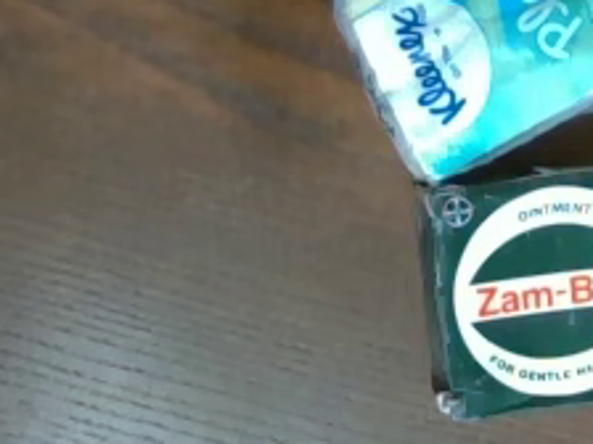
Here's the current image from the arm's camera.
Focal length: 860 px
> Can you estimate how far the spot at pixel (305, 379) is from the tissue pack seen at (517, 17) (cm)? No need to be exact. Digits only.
11
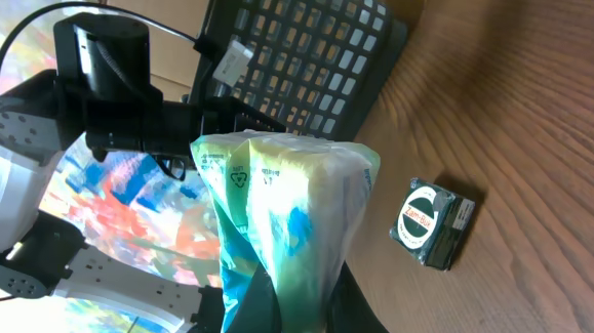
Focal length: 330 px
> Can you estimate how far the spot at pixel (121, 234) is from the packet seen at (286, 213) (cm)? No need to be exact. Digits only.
137
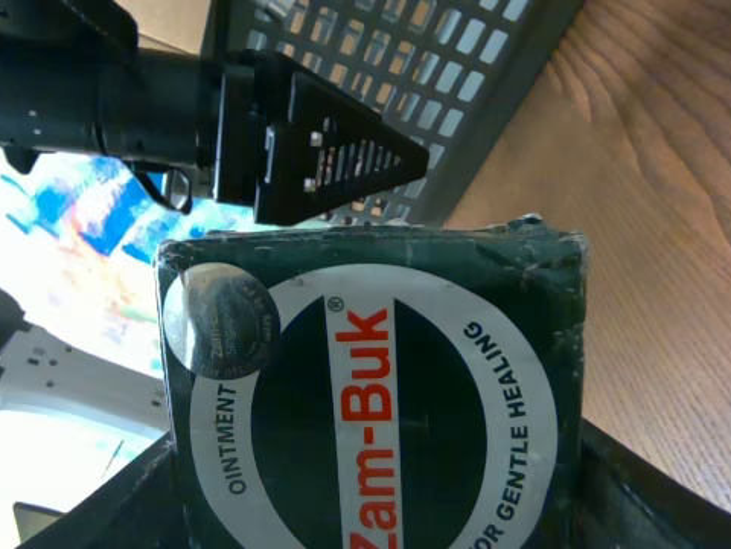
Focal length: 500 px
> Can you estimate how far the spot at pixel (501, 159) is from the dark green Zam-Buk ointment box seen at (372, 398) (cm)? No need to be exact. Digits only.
42
